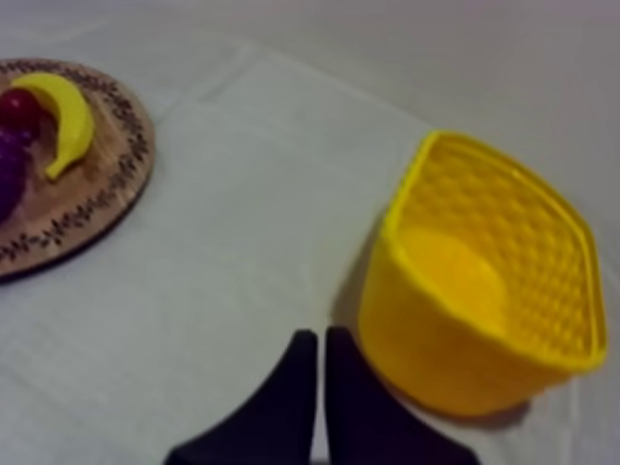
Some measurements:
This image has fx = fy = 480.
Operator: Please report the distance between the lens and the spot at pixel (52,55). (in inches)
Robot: About 19.8 inches from the camera.
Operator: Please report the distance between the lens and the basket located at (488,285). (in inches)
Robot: About 17.2 inches from the camera.
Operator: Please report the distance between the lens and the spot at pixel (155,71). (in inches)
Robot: About 21.1 inches from the camera.
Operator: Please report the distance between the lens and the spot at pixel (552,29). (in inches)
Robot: About 20.1 inches from the camera.
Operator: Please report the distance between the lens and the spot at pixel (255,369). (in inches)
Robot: About 12.4 inches from the camera.
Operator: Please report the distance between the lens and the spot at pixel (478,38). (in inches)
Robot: About 21.9 inches from the camera.
